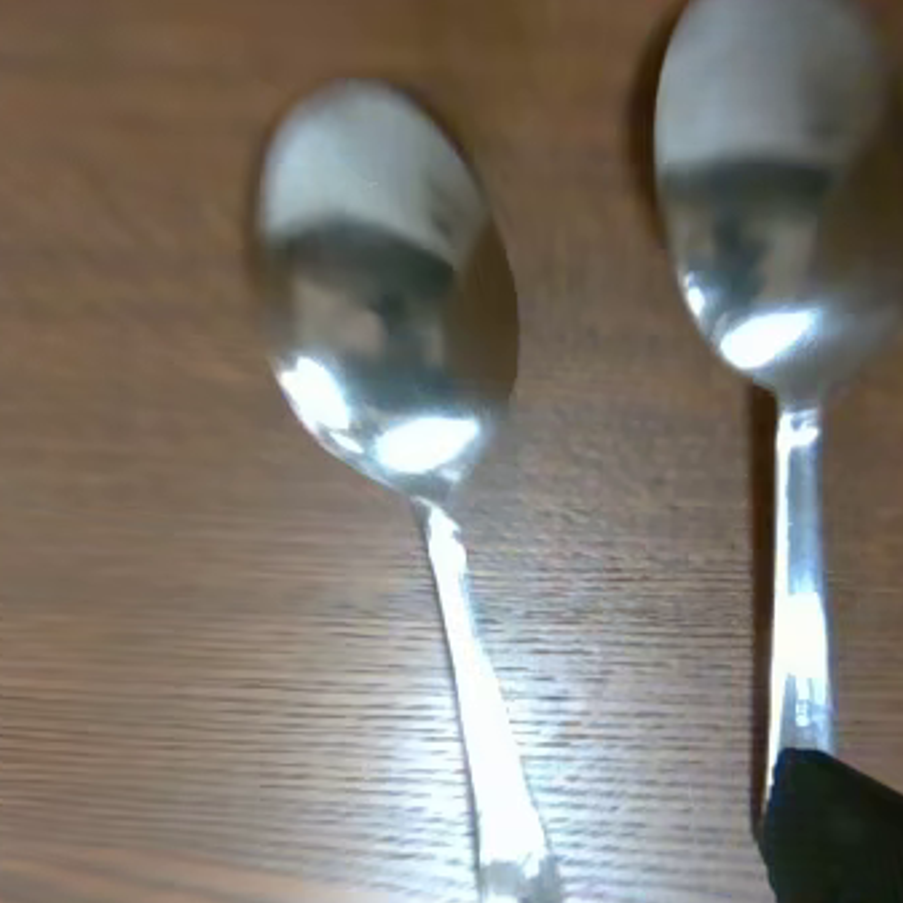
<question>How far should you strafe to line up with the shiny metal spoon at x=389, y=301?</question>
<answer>0.008 meters to the right</answer>
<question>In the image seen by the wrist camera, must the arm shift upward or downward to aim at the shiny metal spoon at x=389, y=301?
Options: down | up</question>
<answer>up</answer>
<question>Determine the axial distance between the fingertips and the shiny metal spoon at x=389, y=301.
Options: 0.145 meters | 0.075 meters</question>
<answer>0.075 meters</answer>
